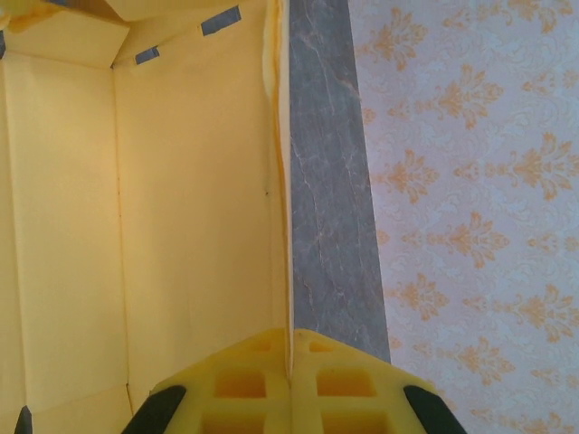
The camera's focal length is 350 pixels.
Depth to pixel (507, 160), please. 329 millimetres
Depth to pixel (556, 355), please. 346 millimetres
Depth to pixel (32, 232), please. 159 millimetres
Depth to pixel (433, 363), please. 427 millimetres
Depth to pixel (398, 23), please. 355 millimetres
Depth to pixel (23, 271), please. 157 millimetres
